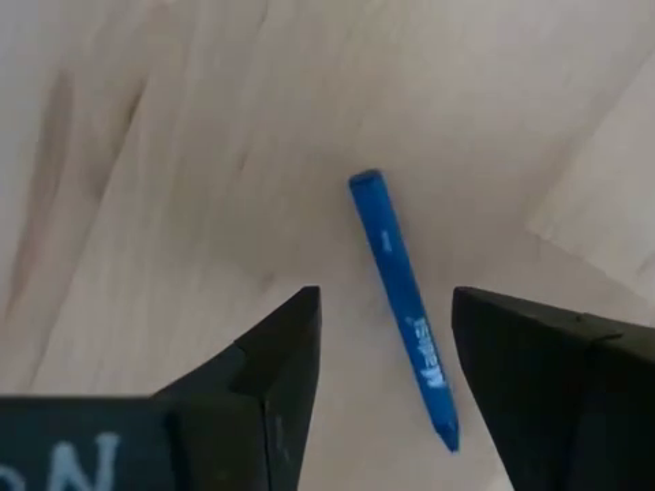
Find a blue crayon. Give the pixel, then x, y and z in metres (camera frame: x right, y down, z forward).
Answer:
[404,314], at (0.020, 0.018, 0.113)

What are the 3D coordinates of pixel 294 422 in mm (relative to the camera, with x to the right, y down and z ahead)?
(-6, 33, 83)

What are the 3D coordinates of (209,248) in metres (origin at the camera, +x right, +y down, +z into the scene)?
(-0.029, 0.001, 0.111)

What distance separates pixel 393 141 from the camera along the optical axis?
101 mm

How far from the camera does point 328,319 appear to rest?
0.386 feet

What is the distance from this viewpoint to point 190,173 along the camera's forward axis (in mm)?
105

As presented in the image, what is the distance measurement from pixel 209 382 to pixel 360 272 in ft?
0.189

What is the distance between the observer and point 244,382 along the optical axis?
0.063m

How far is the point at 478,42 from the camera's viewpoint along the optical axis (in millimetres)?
94

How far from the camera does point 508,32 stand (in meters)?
0.093

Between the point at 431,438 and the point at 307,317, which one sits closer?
the point at 307,317

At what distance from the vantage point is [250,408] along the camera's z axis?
57mm

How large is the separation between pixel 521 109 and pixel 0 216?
0.412ft

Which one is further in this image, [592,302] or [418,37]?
[592,302]

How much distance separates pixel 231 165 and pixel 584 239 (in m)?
0.089

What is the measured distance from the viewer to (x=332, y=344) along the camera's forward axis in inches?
4.73

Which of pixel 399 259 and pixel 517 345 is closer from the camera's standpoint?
pixel 517 345
